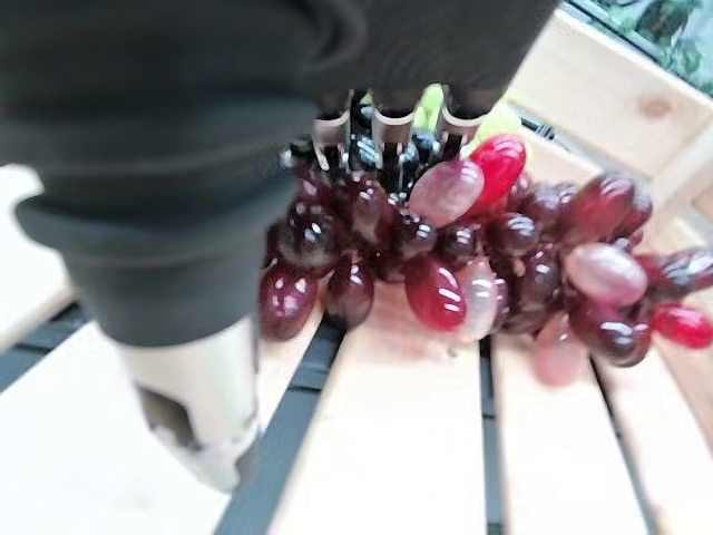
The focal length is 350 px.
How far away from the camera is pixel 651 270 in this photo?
176 millimetres

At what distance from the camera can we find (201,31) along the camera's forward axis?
3.9 cm

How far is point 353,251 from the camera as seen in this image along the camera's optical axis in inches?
6.46

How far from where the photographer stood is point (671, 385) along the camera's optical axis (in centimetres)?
21.2

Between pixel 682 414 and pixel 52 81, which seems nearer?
pixel 52 81

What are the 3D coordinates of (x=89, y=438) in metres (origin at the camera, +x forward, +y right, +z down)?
(0.115, -0.081, 0.050)

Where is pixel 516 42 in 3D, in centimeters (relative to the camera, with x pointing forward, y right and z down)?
(7.1, 3.6, -4.9)

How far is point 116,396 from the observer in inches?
4.90

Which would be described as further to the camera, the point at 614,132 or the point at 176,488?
the point at 614,132

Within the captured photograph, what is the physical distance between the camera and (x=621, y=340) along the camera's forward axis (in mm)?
160

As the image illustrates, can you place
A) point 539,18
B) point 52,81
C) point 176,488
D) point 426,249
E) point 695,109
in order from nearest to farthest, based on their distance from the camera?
point 52,81
point 539,18
point 176,488
point 426,249
point 695,109

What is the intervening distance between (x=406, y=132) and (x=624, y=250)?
12.3 cm

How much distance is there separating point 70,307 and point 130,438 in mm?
60

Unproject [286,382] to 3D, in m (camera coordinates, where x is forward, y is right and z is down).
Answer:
(0.143, -0.022, 0.040)

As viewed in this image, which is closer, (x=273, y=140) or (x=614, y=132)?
(x=273, y=140)

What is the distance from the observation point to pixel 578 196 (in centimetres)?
17.0

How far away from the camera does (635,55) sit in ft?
0.860

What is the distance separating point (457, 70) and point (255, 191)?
0.050 metres

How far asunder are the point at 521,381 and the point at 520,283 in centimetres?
5.1

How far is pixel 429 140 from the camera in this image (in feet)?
0.635

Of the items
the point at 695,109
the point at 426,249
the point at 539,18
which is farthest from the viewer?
the point at 695,109

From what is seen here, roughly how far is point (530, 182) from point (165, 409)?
0.191 m

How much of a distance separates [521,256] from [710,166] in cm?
24.6
